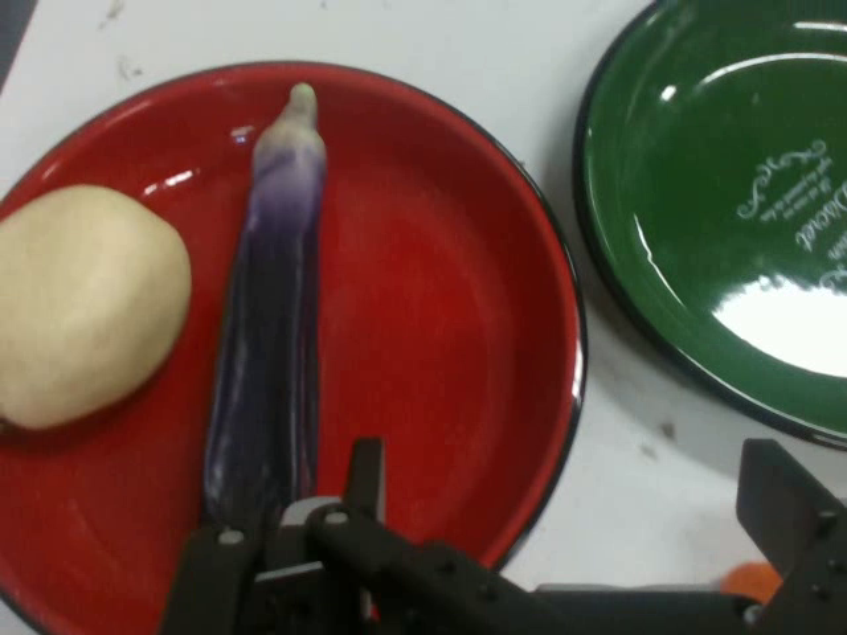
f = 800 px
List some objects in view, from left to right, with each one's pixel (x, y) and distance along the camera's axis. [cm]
- beige round vegetable: [95, 286], 27.8 cm
- purple eggplant: [262, 439], 28.3 cm
- red plate: [453, 334], 32.9 cm
- green plate: [711, 160], 35.2 cm
- orange object: [760, 582], 27.0 cm

